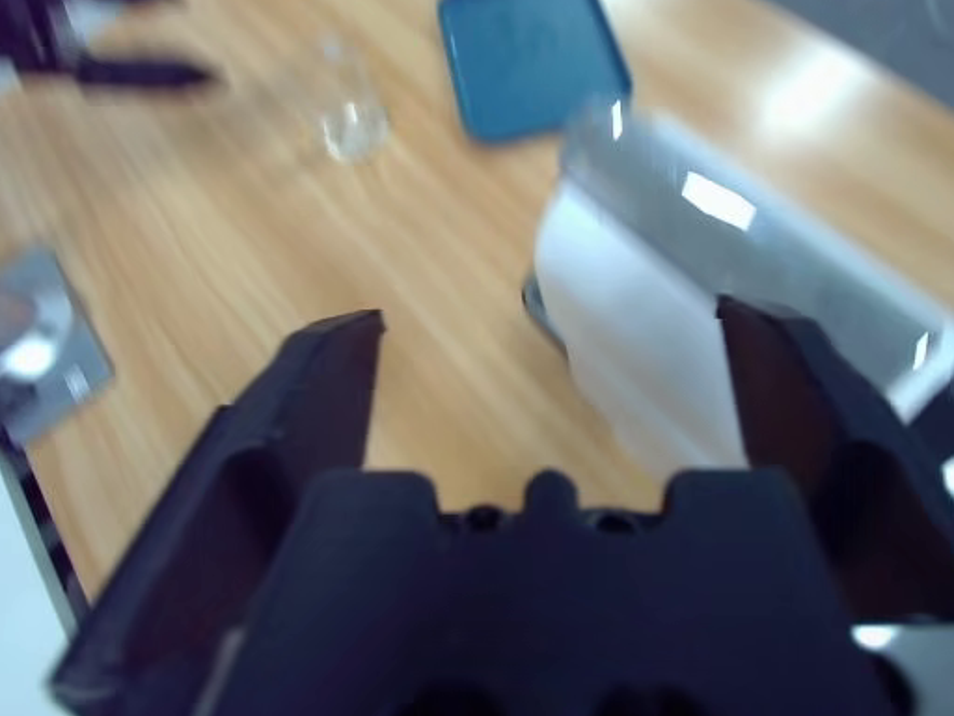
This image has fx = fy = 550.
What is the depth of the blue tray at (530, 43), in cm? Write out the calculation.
True size ~ 16.8 cm
Edge pixels: (452, 70), (611, 32)
Apparent size = sqrt((611 - 452)**2 + (70 - 32)**2) = 163 px
Distance = focal length * true size / apparent size = 550 * 16.8 / 163 = 56.7 cm
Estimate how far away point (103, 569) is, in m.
0.413
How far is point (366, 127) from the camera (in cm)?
55.6
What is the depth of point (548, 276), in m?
0.270
